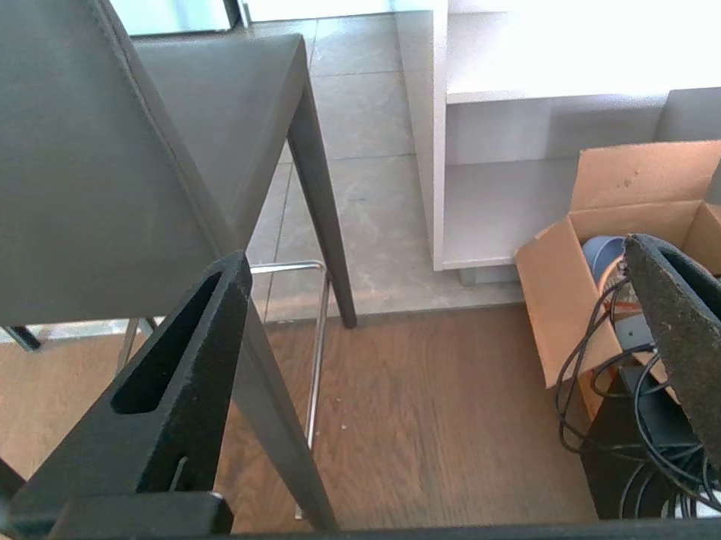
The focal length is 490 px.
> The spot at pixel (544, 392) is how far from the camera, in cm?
83.8 centimeters
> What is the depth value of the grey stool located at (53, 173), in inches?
10.1 inches
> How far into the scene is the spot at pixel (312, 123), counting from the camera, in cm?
65.1 centimeters
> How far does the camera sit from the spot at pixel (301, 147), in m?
0.668 meters
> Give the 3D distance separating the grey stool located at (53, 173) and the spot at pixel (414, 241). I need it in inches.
36.8 inches
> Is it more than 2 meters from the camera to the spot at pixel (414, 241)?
nope
